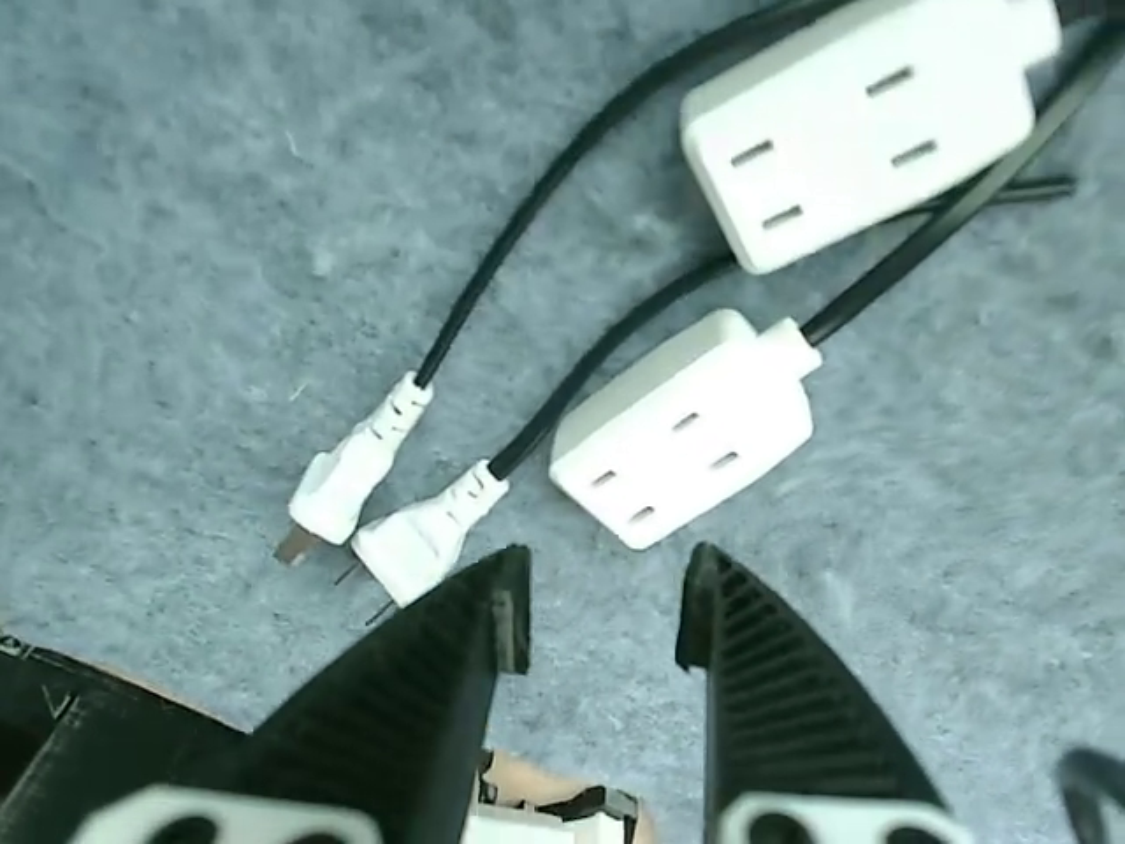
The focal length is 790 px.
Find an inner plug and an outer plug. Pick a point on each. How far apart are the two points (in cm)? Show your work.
Inner plug: pixel (422, 537), depth ≈ 18.0 cm
Outer plug: pixel (347, 486), depth ≈ 16.8 cm
Difference in the image plane ≈ 1.8 cm
Depth difference = 18.0 − 16.8 = 1.2 cm
Total distance = √(difference in the image plane² + depth difference²) = √(1.8² + 1.2²) = 2.2 cm
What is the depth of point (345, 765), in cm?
8.2
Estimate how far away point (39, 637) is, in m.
0.223
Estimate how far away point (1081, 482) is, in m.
0.175
